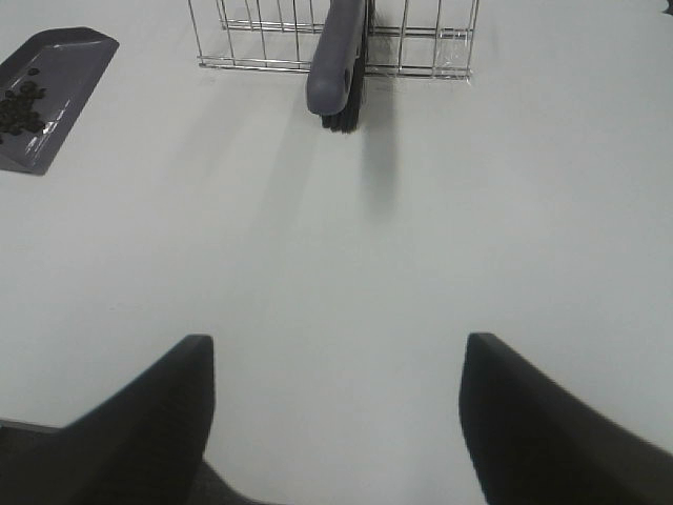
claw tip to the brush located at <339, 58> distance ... 28.5 centimetres
